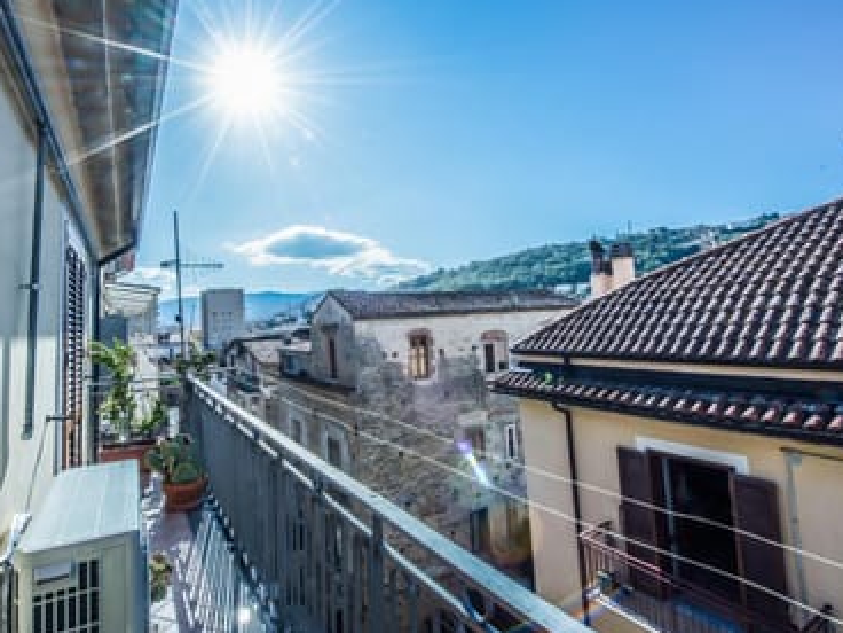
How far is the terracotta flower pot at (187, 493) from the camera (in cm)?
368.8
